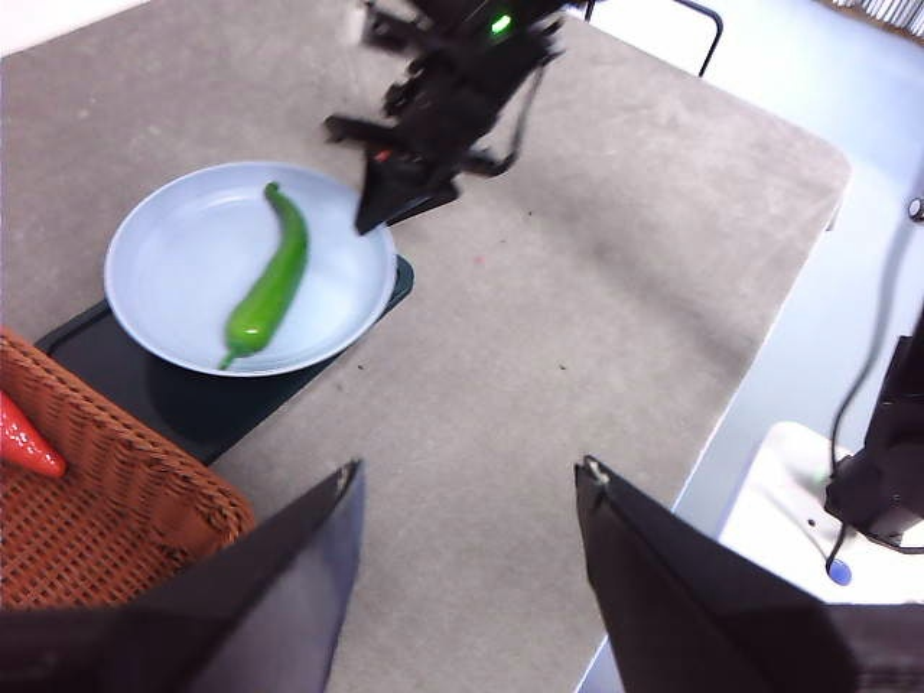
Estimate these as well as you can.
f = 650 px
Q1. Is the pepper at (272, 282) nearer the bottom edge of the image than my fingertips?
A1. No.

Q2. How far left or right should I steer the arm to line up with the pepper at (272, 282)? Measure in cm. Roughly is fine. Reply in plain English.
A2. The lateral move that lines the hand up with the pepper at (272, 282) is 16 centimeters to the left.

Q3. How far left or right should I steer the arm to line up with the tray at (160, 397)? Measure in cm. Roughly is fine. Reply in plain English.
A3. The lateral move that lines the hand up with the tray at (160, 397) is 22 centimeters to the left.

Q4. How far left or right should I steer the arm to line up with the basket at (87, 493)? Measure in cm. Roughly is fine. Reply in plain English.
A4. The lateral move that lines the hand up with the basket at (87, 493) is 25 centimeters to the left.

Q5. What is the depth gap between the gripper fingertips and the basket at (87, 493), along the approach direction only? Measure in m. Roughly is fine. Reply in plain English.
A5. Along the gripper's pointing direction, the basket at (87, 493) lies ahead of the fingertips by 0.25 meters.

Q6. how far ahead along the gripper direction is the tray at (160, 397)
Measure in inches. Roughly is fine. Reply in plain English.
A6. In the pointing direction, the distance still to close between the jaws and the tray at (160, 397) is 12 inches.

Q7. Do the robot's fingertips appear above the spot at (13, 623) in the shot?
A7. Yes.

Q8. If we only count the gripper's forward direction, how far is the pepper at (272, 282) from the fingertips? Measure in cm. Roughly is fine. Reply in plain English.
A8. The forward distance from the fingertips along the gripper's axis to the pepper at (272, 282) is 38 centimeters.

